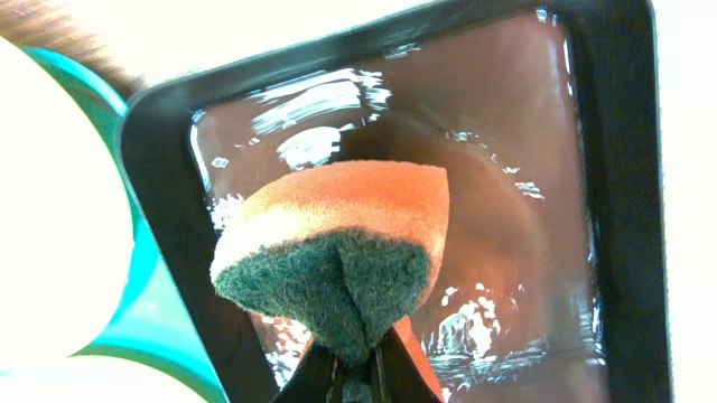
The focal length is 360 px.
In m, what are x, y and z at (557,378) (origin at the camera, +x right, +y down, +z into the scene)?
(0.106, 0.094, 0.189)

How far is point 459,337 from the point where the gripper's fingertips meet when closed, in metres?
0.111

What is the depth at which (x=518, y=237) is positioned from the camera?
6.69 inches

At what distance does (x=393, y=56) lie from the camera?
0.150 m

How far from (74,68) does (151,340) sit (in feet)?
0.471

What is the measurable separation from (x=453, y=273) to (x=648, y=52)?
0.370 ft

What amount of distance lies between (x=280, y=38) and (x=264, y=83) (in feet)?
0.068

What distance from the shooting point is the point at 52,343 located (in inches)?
7.55

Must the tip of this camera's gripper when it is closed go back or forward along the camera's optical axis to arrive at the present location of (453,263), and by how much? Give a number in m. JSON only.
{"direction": "forward", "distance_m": 0.080}

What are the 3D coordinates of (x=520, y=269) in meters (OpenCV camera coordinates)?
(0.079, 0.033, 0.174)

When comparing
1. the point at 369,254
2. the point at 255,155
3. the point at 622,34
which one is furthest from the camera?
the point at 255,155

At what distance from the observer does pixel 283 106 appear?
15.9 centimetres

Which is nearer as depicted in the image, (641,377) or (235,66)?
(235,66)

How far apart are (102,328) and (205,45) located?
0.150m

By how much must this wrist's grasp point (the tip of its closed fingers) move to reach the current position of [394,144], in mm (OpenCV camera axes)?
(18, -59, 66)

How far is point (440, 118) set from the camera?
157 millimetres

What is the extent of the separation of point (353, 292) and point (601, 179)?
0.133m

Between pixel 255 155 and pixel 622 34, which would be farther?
pixel 255 155

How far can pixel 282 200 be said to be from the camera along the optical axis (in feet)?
0.279

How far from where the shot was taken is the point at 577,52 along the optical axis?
0.143m

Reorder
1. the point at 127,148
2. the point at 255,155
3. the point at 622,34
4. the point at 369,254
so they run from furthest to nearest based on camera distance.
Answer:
the point at 255,155 > the point at 127,148 > the point at 622,34 > the point at 369,254

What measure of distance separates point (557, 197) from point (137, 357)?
230 millimetres

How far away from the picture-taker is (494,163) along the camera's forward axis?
0.161 m

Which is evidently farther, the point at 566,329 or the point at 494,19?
the point at 566,329

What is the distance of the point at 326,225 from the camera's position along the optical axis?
75mm

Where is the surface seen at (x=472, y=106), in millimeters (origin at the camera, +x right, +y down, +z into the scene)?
(50, -40, 155)

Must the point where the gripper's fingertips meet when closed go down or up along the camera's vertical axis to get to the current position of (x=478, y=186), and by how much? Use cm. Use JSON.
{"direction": "up", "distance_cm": 4.1}
